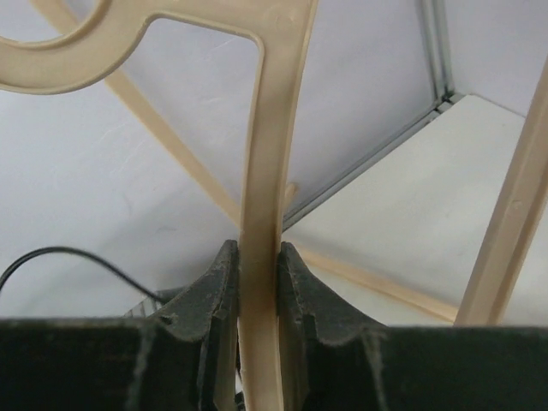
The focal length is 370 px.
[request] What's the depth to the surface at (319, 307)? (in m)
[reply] 0.082
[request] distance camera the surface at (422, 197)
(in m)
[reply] 0.624
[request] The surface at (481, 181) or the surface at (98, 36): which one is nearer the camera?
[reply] surface at (98, 36)
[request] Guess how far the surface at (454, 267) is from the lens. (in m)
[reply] 0.538
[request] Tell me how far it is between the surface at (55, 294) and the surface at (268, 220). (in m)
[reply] 0.705
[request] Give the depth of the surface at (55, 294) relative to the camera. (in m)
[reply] 0.677
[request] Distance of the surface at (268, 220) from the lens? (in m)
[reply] 0.126
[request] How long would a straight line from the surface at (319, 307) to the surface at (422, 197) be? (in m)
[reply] 0.593
